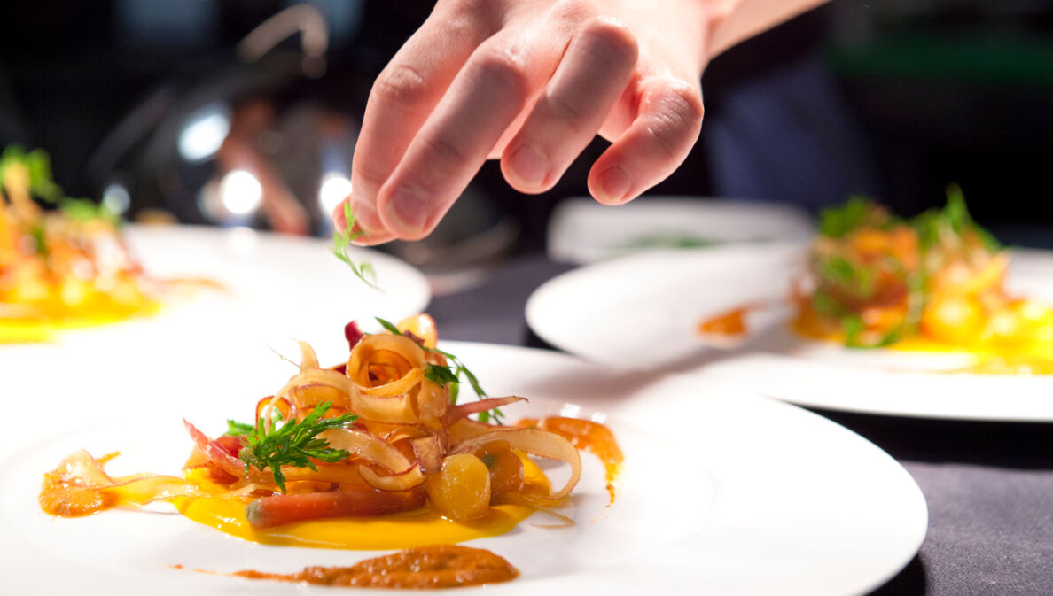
> The green herb sprig at pixel (290, 442) — real length?
0.037 m
> Which is physically bigger? the orange sauce swirl at pixel (408, 569) or the plated dish at pixel (362, 467)
The plated dish
> How long is it, the yellow sauce at pixel (356, 527)?
0.101 m
> please estimate depth for the plated dish at pixel (362, 467)
0.432 m
> I'd like to know the distance between the yellow sauce at pixel (356, 527) and the plated dish at pixel (362, 467).
0.021 m
